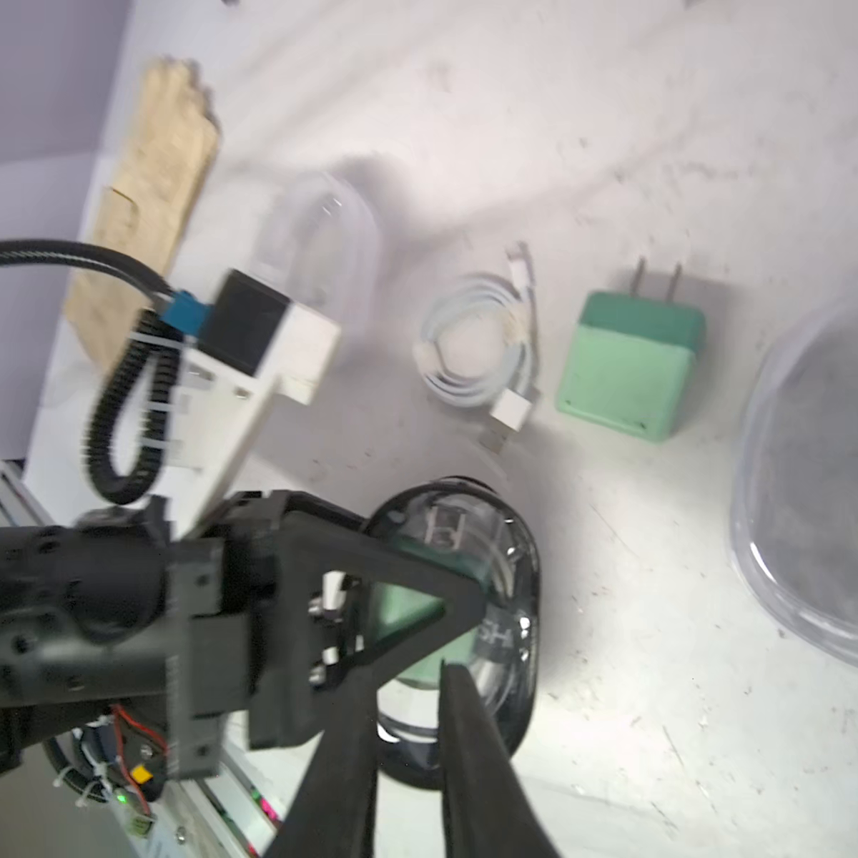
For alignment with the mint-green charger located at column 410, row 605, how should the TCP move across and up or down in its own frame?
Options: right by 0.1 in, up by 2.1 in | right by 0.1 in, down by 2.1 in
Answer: right by 0.1 in, down by 2.1 in
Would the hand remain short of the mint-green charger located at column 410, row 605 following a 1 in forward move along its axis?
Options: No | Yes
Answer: Yes
